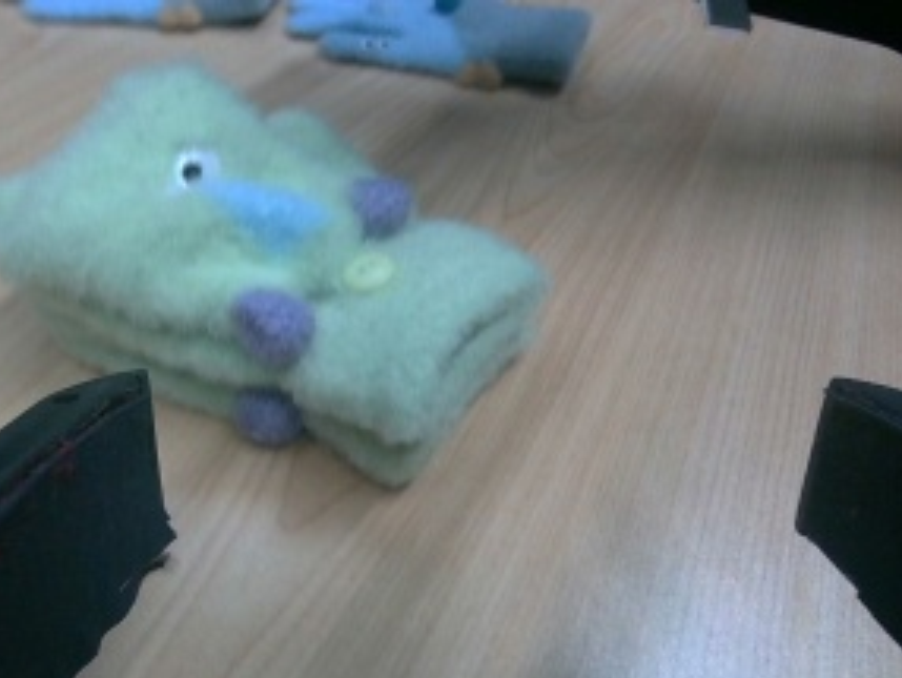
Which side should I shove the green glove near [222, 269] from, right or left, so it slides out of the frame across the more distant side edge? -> left
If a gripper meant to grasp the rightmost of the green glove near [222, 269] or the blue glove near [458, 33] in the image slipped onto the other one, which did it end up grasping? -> the green glove
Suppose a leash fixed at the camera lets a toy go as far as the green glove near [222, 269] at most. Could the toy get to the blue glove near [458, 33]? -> no
